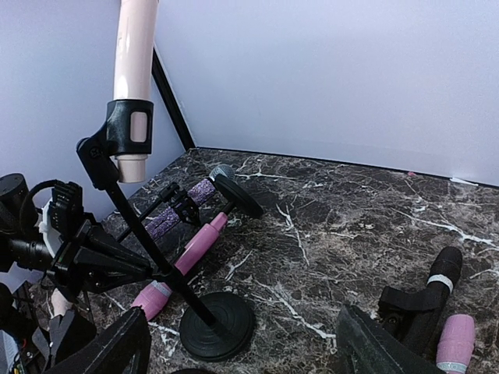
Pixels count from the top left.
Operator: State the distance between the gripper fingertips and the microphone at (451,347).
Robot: I estimate 27 centimetres.
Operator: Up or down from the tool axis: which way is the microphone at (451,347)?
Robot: You'd move down.
